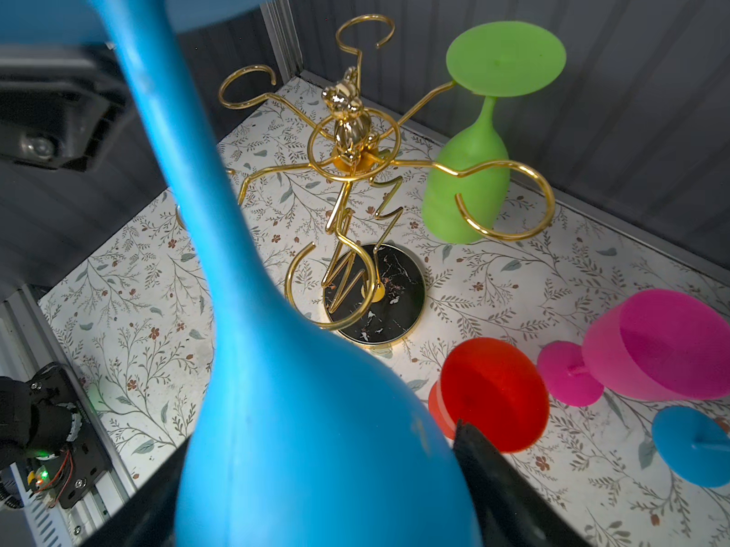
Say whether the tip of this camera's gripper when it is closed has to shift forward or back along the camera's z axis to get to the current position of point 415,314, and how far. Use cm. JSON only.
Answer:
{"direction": "forward", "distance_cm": 35.2}

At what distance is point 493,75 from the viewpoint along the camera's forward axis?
214 mm

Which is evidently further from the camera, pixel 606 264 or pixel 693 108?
pixel 606 264

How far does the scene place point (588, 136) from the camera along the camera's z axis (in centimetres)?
46.8

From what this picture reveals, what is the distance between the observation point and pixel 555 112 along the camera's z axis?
1.550ft

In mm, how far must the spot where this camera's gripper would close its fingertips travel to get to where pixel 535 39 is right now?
272

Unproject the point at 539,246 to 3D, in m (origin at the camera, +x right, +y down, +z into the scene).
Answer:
(0.263, -0.039, 0.496)

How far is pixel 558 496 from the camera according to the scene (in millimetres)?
370

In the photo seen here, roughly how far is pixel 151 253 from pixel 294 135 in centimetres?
36.3

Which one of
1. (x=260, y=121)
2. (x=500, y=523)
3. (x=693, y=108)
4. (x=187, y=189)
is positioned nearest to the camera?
(x=187, y=189)

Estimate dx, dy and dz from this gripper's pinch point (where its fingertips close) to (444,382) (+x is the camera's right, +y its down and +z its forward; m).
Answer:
(0.084, 0.049, 0.210)

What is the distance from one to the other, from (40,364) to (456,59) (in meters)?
0.728

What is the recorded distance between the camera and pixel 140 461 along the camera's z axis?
1.342ft

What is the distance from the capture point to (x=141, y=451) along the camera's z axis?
0.414 metres

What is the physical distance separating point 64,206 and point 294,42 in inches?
23.38

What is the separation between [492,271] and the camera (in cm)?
48.5

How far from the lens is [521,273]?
480mm

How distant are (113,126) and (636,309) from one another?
1.313 ft

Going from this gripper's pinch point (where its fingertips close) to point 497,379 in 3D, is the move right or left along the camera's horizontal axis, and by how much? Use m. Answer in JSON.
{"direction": "right", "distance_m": 0.143}

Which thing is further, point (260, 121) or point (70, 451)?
point (260, 121)

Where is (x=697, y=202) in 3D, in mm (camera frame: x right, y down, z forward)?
(435, -89, 444)

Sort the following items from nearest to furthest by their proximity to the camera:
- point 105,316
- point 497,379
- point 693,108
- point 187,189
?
point 187,189 < point 497,379 < point 693,108 < point 105,316

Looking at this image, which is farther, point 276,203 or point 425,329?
point 276,203

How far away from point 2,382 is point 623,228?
864mm

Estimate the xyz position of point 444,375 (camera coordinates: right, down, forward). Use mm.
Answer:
(68, 84, 281)

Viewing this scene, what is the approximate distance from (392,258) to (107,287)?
1.697 feet

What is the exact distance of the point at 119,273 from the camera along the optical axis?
0.536m
